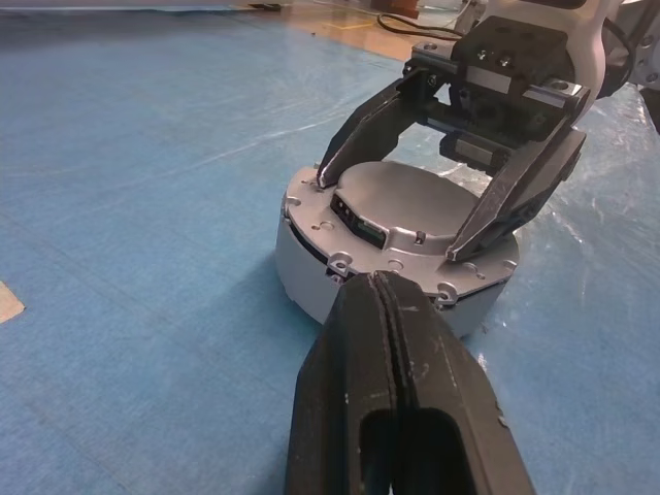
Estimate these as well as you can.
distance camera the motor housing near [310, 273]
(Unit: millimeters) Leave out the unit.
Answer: 140
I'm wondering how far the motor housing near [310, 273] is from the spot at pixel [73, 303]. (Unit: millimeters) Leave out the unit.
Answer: 89
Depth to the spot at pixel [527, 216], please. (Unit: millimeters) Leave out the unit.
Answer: 142
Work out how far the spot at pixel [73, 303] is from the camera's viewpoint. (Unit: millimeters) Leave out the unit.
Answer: 148
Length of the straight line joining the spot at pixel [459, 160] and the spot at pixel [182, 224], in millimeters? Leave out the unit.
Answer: 135
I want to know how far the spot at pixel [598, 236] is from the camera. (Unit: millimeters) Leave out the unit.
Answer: 261
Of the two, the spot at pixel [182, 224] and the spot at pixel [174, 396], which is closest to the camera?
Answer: spot at pixel [174, 396]
